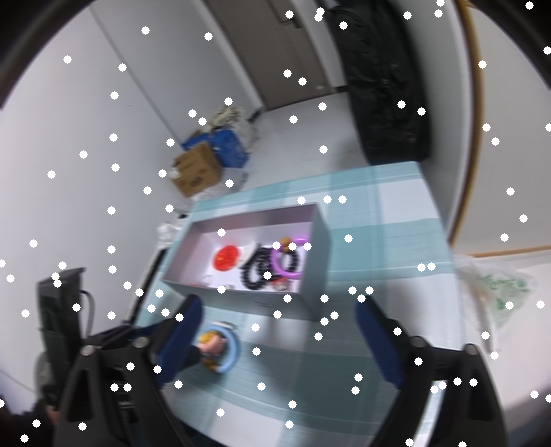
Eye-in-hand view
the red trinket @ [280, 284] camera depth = 21.3 centimeters.
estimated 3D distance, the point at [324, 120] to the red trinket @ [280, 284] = 167.6 centimeters.
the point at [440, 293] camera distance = 15.0 centimeters.
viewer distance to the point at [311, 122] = 154.4 centimeters.
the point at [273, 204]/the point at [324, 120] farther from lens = The point at [324, 120].
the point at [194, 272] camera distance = 27.6 centimeters.
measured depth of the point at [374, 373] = 13.7 centimeters.
